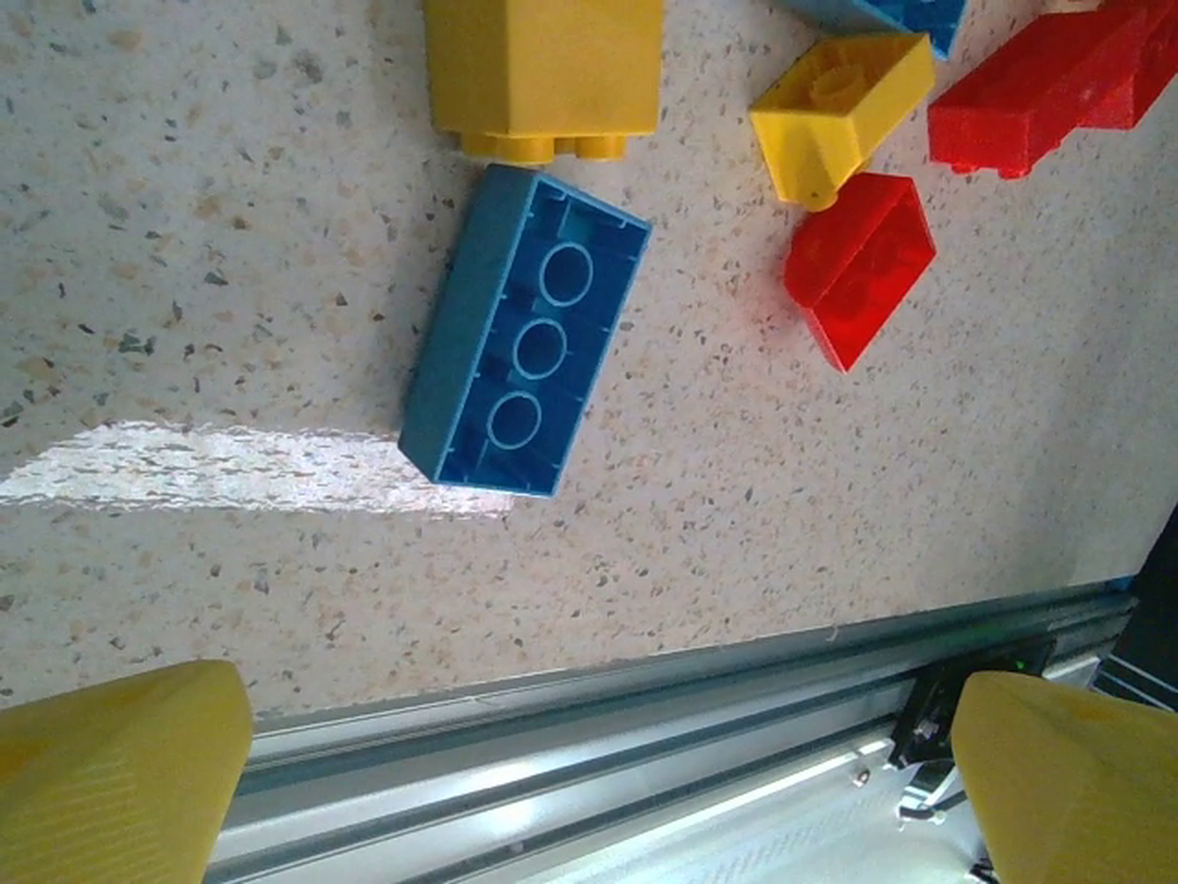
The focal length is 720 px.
[request] Is the 12 cm finger gap wide enough to fit the red wedge? (yes/no)
[reply] Yes
[request] Which direction, right or left, gets the yellow lego at (543, 65) over to the red wedge?
[reply] Right
[request] Camera-relative depth: does the red wedge move closer or farther to get to the yellow lego at (543, 65)?
[reply] Closer
[request] Seen in the photo, is the blue lego at (527, 332) positioned left or right of the red wedge?
[reply] Left
[request] Which vertical direction in the frame gets the yellow lego at (543, 65) over to the red wedge?
[reply] Down
